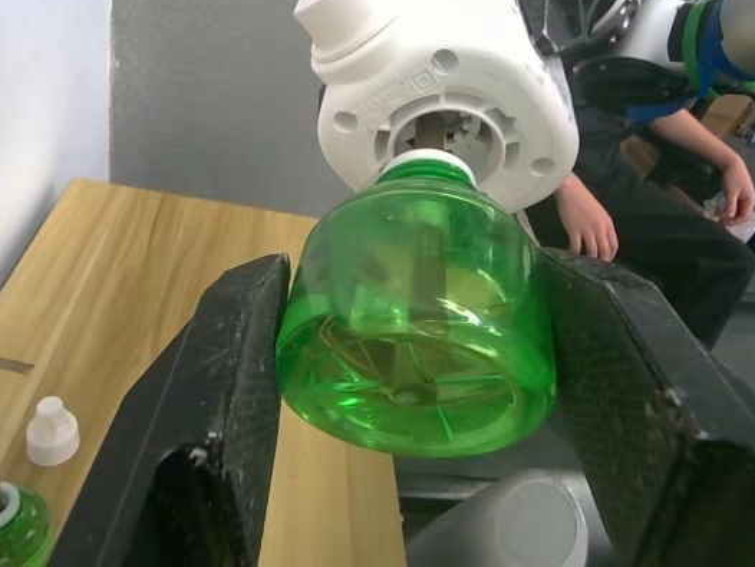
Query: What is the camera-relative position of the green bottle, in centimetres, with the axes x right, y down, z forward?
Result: (0.6, 1.7, 7.8)
